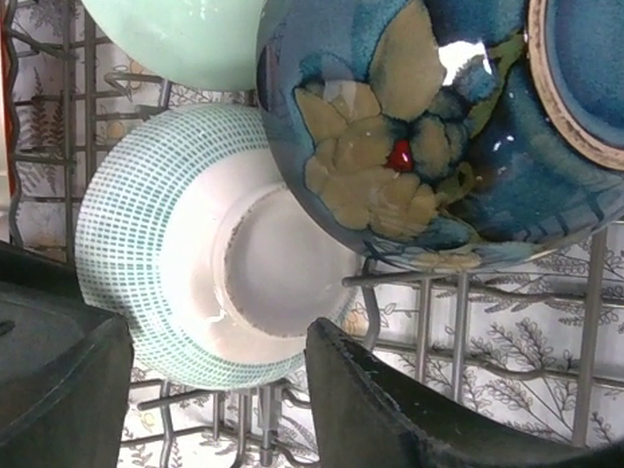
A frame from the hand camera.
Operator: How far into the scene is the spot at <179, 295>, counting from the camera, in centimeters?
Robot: About 17.6 centimeters.
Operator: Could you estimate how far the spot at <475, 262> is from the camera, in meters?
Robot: It's 0.160 meters away.
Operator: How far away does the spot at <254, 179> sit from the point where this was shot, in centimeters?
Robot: 18.5 centimeters from the camera.
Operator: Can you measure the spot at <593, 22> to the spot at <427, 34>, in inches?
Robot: The distance is about 1.3 inches.
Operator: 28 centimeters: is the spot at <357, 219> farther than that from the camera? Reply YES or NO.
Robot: NO.
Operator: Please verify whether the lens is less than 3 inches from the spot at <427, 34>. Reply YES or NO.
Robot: NO.
